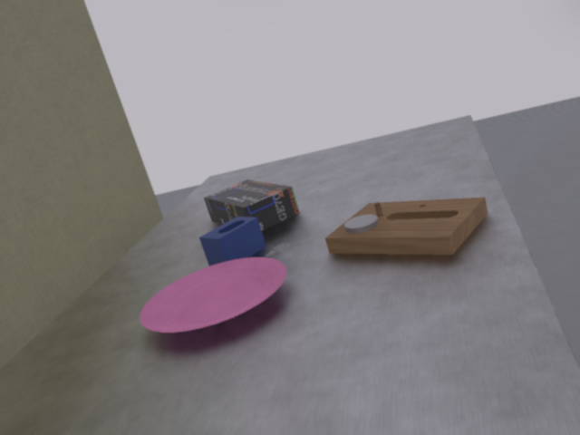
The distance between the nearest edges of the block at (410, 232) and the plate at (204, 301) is 8.1 cm.
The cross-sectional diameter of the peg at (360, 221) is 5.3 cm.
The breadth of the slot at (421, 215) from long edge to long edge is 2.8 cm.
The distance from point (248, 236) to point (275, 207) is 14.2 cm.
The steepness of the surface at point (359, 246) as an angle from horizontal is 90 degrees.
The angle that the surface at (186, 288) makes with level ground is 21 degrees.
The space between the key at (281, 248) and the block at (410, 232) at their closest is 9.3 cm.
